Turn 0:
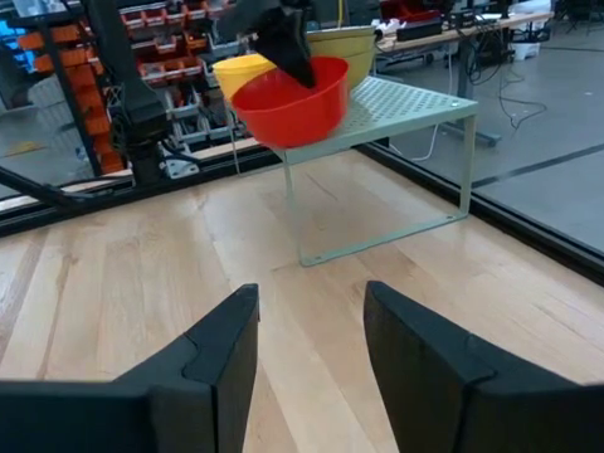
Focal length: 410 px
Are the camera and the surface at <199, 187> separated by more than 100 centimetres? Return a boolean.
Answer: false
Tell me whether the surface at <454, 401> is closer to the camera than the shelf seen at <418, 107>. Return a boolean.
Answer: true
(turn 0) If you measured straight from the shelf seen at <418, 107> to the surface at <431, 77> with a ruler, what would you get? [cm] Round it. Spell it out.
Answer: three hundred fifty-one centimetres
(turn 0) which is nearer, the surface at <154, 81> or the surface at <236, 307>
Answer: the surface at <236, 307>
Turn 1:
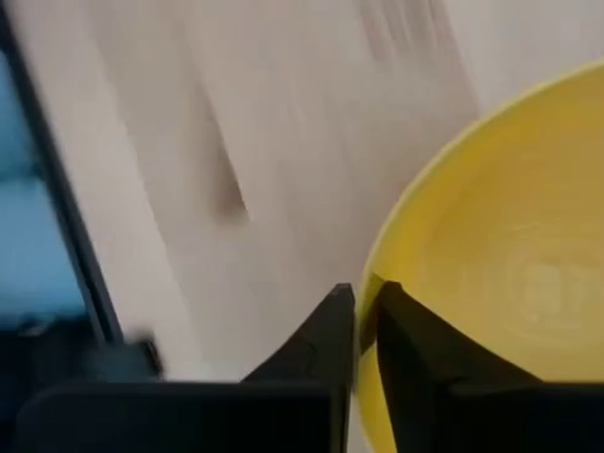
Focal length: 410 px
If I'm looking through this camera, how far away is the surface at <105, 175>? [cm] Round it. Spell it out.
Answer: nineteen centimetres
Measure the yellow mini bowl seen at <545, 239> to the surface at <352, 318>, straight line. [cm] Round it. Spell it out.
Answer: seven centimetres
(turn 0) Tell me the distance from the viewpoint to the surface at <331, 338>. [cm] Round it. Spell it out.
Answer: thirty-six centimetres
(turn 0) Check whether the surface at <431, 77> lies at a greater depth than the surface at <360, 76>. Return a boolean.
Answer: true
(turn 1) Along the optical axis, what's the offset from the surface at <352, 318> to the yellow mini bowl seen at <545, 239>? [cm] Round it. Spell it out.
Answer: three centimetres
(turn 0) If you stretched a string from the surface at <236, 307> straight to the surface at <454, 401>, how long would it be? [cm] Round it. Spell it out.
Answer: four centimetres
